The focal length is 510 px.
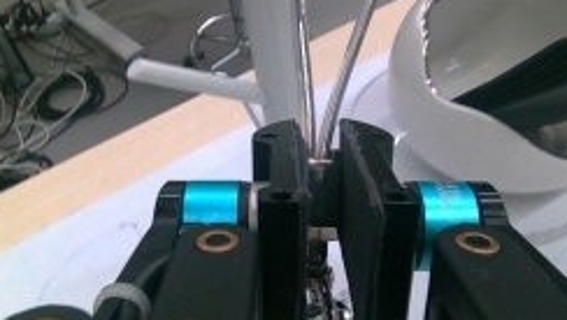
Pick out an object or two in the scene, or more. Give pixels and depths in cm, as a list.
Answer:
- bowl (479,135): 23.7 cm

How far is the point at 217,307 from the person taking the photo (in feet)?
0.201

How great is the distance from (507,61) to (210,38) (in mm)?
1248

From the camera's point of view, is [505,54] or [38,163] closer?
[505,54]

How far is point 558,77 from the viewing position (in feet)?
0.643

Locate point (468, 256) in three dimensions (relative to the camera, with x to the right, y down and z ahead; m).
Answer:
(0.026, 0.014, 0.071)

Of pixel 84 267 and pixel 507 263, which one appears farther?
pixel 84 267

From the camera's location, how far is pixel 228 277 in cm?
6.7

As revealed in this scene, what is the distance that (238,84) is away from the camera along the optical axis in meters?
0.181

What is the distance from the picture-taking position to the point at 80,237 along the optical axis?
12.59 inches

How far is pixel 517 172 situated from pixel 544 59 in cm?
6.8

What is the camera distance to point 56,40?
1.640 meters

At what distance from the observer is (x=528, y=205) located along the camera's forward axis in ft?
0.935

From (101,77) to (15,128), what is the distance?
0.906 feet

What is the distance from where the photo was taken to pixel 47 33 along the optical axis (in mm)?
1669

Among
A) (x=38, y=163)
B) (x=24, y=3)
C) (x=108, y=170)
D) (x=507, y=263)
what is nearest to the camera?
(x=507, y=263)

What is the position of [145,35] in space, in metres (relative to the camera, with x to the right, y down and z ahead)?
(-0.444, -0.398, 1.607)

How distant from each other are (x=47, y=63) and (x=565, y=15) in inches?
61.41
